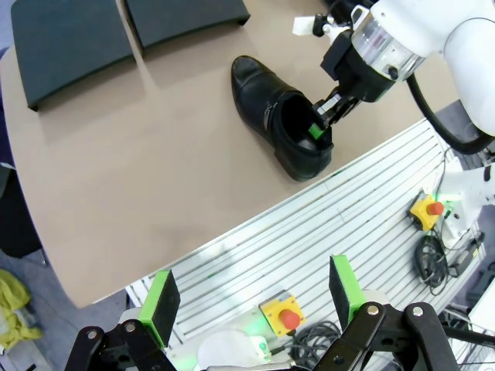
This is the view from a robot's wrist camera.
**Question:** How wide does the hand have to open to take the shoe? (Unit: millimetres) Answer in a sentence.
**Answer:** To fit around the shoe, the fingers should spread 100 millimetres.

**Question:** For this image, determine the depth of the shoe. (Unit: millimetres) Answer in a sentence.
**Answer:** Judging by eye, the shoe is 425 millimetres from the camera.

